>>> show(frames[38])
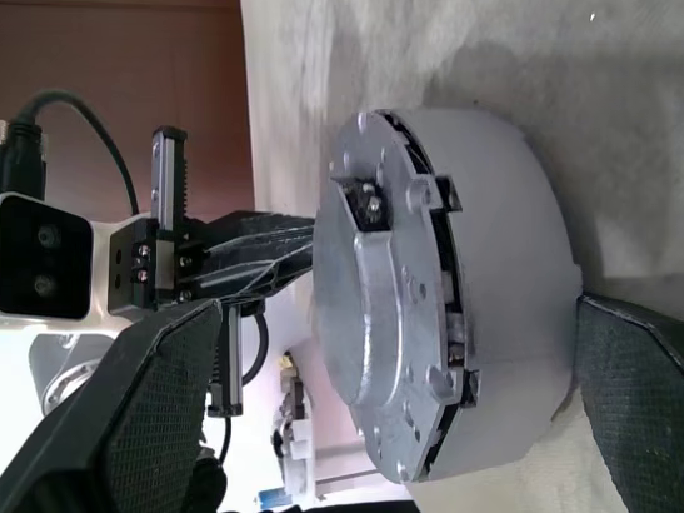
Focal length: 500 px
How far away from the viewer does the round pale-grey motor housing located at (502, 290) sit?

Somewhere near 8.6 centimetres.

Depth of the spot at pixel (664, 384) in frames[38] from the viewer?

About 6.7 centimetres from the camera.

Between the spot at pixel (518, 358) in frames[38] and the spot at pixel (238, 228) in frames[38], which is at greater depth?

That's the spot at pixel (238, 228) in frames[38].

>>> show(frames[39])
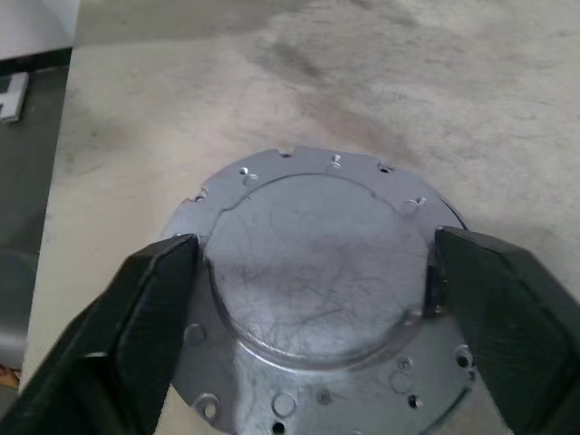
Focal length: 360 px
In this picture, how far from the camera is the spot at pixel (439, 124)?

Approximately 15.8 centimetres.

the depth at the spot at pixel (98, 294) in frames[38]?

It's 19.4 centimetres away.

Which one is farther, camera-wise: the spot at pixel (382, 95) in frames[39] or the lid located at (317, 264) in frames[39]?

That's the spot at pixel (382, 95) in frames[39].

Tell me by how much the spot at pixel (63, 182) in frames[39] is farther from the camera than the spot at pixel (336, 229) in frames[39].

6.5 centimetres more distance.

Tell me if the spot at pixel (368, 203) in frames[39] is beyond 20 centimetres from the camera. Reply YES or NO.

NO.

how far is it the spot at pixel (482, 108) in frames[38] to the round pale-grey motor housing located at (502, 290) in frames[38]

I get 6.0 centimetres.

